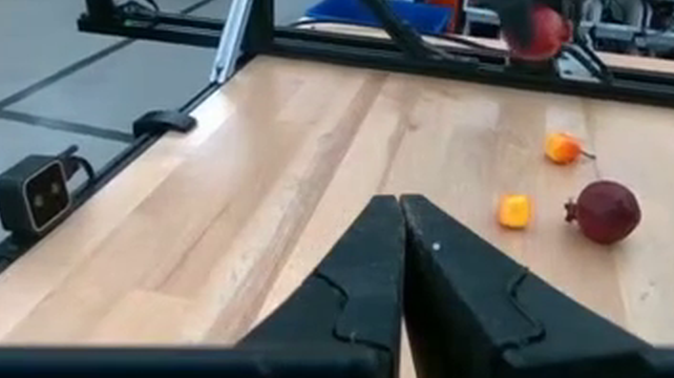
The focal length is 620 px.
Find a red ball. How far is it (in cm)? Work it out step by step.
Pixel: (550, 27)
Edge pixels: (514, 56), (562, 17)
Apparent span = sqrt((562 - 514)^2 + (56 - 17)^2) = 62 px
Real span ≈ 4.9 cm
Distance = focal length * real span / apparent span = 620 * 4.9 / 62 = 49.0 cm
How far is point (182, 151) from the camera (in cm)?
60.0
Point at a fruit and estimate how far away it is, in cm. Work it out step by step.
Pixel: (606, 209)
Edge pixels: (582, 189), (626, 233)
Apparent span = sqrt((626 - 582)^2 + (233 - 189)^2) = 62 px
Real span ≈ 4.6 cm
Distance = focal length * real span / apparent span = 620 * 4.6 / 62 = 46.0 cm
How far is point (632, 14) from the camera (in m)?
2.31
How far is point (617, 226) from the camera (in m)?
0.47
